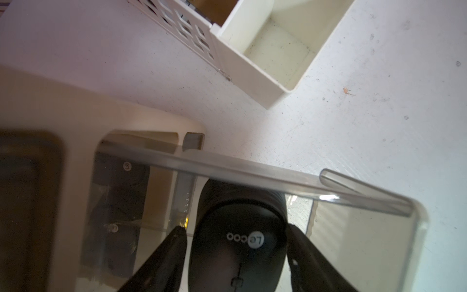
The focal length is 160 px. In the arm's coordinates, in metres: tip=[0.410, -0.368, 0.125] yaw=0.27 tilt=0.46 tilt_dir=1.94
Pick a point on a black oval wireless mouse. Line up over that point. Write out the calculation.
Black oval wireless mouse: pixel (240, 252)
Where the gripper would land: (234, 236)
Error right in the image ≈ 0.003 m
Error up in the image ≈ -0.003 m
Image right, in the arm's axes = (cos(yaw), sin(yaw)) = (cos(0.27), sin(0.27)) = (0.964, 0.267)
Image up, in the arm's axes = (-sin(yaw), cos(yaw)) = (-0.267, 0.964)
Move = error right × image right + error up × image up = 0.003 × (0.964, 0.267) + (-0.003) × (-0.267, 0.964) = (0.004, -0.002) m
Target = tip + move = (0.410, -0.368) + (0.004, -0.002) = (0.414, -0.370) m
Distance to move = √(0.004² + (-0.002)²) = 0.004 m
Lined up to begin with (within 0.02 m)? 0.004 < 0.02, so yes
